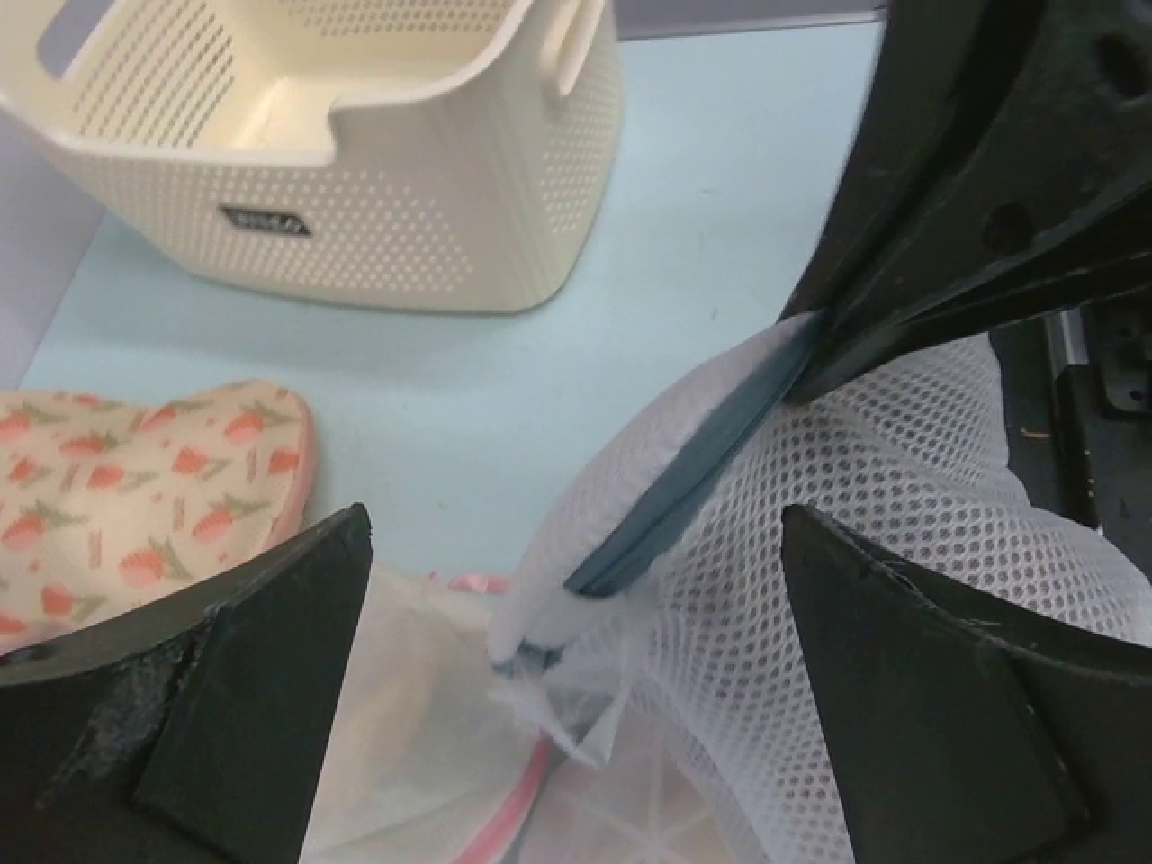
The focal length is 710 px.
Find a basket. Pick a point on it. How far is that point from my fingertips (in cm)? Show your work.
Where the fingertips would meet: pixel (573, 520), depth ≈ 14.9 cm
Basket: pixel (402, 153), depth ≈ 34.3 cm
Forward = object depth − fingertip depth = 34.3 − 14.9 = 19.4 cm
Right of the fingertips ≈ -8.6 cm
Down from the fingertips ≈ -15.6 cm
Distance = √(forward² + right² + down²) = √(19.4² + (-8.6)² + (-15.6)²) = 26.3 cm
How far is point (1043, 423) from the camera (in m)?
0.40
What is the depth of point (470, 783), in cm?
33.5
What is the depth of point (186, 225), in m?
0.46
